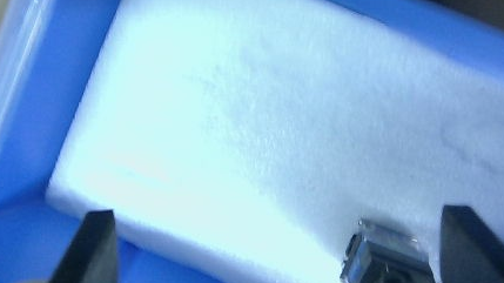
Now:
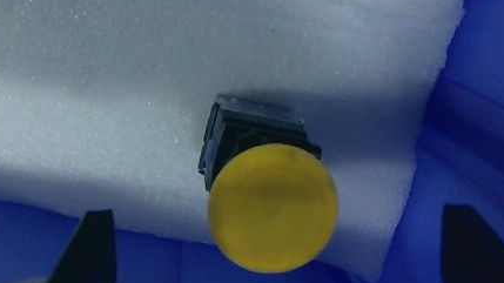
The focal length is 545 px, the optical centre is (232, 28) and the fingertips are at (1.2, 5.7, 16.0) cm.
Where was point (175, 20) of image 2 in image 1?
[334, 157]
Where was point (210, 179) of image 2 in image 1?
out of view
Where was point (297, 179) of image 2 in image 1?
out of view
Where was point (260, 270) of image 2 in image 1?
out of view
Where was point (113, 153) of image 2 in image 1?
[273, 247]
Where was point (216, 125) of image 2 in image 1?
[361, 249]
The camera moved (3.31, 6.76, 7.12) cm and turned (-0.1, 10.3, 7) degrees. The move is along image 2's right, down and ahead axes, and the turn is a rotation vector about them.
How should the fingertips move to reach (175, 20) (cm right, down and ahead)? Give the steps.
In image 1: (334, 157)
Lens distortion: small
Without the rotation = (334, 157) rotated by (0.1, -10.3, -7) degrees = (250, 146)
Shift in y = 146 − 20 = 126 px
Pixels from centre = 146 − 28 = 118 px
Depth = (focal length × move down − pixels from centre × move ahead) / shift = (545 × 6.76 − 118 × 7.12) / 126 = (3684.2 − 840.16) / 126 = 2844.04 / 126 = 22.6 cm
Right of the camera = (x − centre x) × depth / focal length = (175 − 232) × 22.6 / 545 = -2.4 cm
Down from the camera = (y − centre y) × depth / focal length = (20 − 28) × 22.6 / 545 = -0.3 cm
From the fingertips = (right, down, depth) − fingertips = (-2.4, -0.3, 22.6) − (1.2, 5.7, 16.0) = (-3.6, -6.0, 6.6) cm
Would the fingertips close on that exact spot? no
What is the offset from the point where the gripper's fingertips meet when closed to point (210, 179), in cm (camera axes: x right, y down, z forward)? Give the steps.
In image 1: out of view, so can't triangulate
Depth by eye ≈ 19.3 cm
Right of the camera = (x − centre x) × depth / focal length = (210 − 232) × 19.3 / 545 = -0.8 cm
Down from the camera = (y − centre y) × depth / focal length = (179 − 28) × 19.3 / 545 = 5.3 cm
From the fingertips = (right, down, depth) − fingertips = (-0.8, 5.3, 19.3) − (1.2, 5.7, 16.0) = (-2.0, -0.4, 3.3) cm
Would the fingertips close on that exact spot? no
